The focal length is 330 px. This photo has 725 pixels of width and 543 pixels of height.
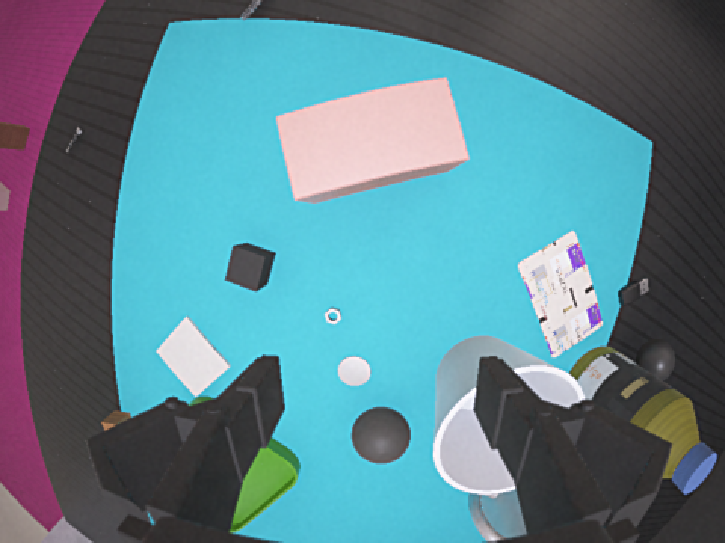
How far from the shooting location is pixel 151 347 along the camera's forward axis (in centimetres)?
23.4

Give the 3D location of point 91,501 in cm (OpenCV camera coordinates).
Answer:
(-44.0, 36.4, 29.9)

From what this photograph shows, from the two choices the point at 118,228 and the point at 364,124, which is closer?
the point at 364,124

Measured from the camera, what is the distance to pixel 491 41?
182 mm

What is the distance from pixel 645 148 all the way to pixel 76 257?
51.6cm

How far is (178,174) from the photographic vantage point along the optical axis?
208 mm

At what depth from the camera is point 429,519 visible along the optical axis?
256 millimetres

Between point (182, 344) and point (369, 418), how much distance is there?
0.509 feet

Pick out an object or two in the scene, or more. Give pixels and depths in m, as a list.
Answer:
- tile (192, 356): 0.230 m
- cup (464, 432): 0.201 m
- cube (249, 266): 0.194 m
- card (562, 293): 0.210 m
- nut (330, 319): 0.218 m
- coin (354, 370): 0.225 m

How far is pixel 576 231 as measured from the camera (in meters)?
0.20

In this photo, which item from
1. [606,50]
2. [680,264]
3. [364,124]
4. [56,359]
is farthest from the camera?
[56,359]

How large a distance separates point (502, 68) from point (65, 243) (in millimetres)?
404

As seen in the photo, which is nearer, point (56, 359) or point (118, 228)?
point (118, 228)

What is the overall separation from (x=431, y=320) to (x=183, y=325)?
0.19 meters

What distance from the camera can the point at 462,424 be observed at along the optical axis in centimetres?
20.8

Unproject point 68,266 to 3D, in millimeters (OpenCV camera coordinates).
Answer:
(-286, -5, 227)

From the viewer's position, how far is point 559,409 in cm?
7.7

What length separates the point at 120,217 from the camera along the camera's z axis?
0.709 feet
